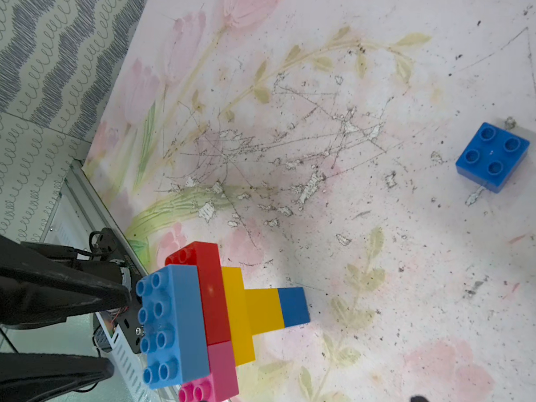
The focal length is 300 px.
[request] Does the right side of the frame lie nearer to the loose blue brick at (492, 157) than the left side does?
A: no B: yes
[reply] B
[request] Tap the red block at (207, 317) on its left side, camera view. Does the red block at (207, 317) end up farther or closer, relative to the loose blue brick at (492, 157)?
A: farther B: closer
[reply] B
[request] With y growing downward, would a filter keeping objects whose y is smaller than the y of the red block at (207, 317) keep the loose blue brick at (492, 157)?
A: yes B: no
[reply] A
